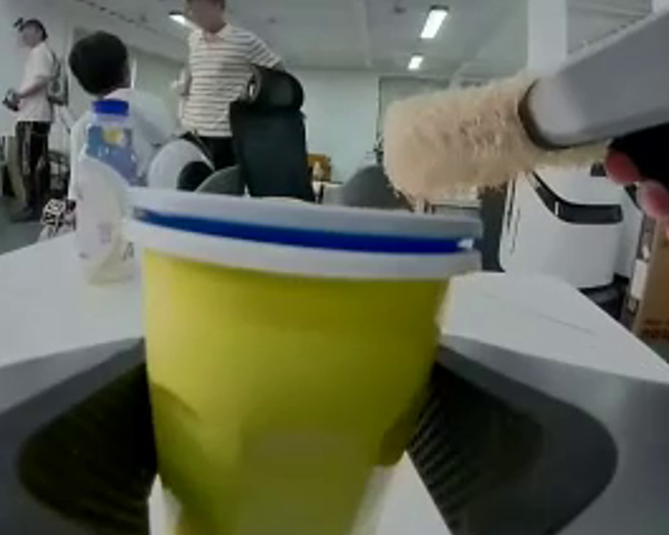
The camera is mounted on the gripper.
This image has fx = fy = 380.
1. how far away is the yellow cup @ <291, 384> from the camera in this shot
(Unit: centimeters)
6.5
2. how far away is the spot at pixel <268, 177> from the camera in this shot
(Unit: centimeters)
116.7
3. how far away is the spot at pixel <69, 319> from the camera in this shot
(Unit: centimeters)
29.1
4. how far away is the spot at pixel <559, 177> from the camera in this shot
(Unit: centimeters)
173.4
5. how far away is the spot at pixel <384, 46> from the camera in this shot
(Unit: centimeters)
487.7
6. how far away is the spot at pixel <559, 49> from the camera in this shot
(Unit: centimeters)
230.6
